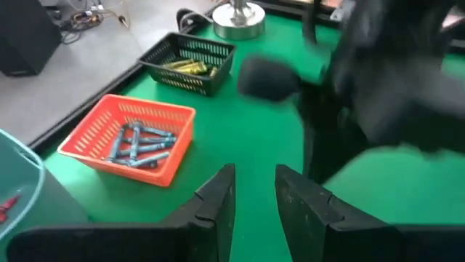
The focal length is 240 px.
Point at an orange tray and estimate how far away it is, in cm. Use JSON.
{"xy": [118, 110], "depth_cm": 37.2}
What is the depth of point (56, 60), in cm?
208.6
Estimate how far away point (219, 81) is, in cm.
43.6
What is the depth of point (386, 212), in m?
0.284
